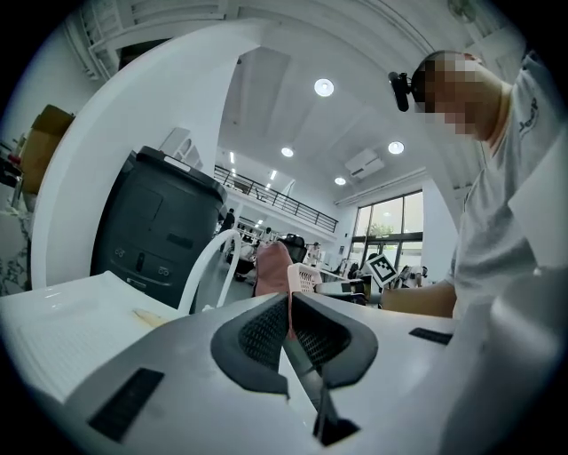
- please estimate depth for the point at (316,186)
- Estimated at 269.9in.
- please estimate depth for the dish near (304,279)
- Estimated at 9.6in.
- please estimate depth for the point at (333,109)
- Estimated at 138.2in.
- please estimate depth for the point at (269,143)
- Estimated at 218.9in.
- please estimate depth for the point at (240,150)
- Estimated at 226.7in.
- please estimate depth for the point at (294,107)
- Estimated at 152.9in.
